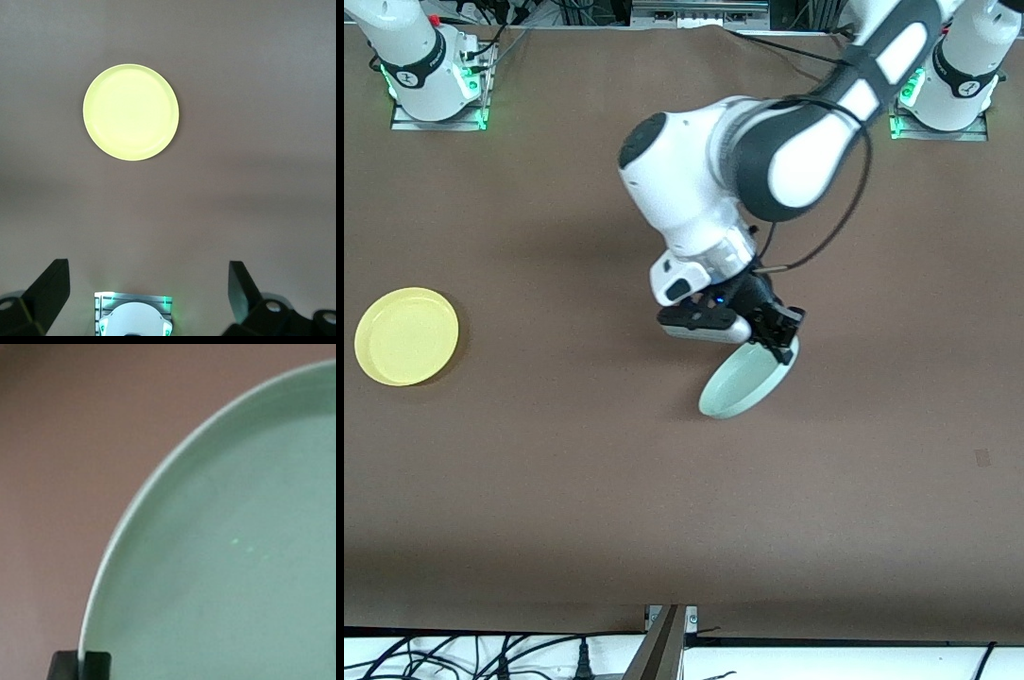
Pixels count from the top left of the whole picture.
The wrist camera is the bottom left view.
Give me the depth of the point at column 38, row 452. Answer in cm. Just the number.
52.3
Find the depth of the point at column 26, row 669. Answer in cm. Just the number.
52.1
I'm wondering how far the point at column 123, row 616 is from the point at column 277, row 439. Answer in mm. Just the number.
71
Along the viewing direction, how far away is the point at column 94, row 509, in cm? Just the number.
47.9
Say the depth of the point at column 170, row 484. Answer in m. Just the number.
0.159
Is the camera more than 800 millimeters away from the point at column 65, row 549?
no
